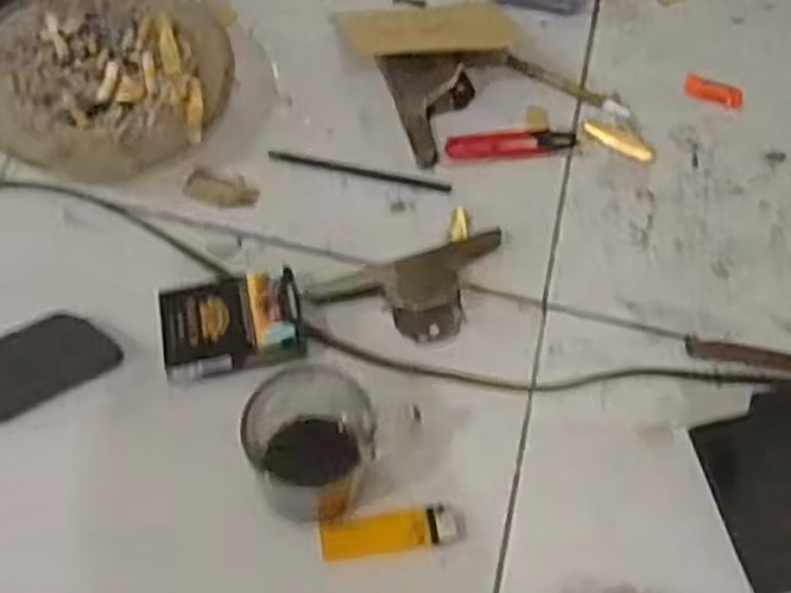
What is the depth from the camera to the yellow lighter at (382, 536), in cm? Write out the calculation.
Edges: (319, 543), (463, 521)
Real size across the line of sight ≈ 8.7 cm
Size in the image = √((463 − 319)² + (543 − 521)²) = 146 px
Focal length ≈ 900 px
Depth = focal length × real size / size in the image = 900 × 8.7 / 146 = 53.6 cm
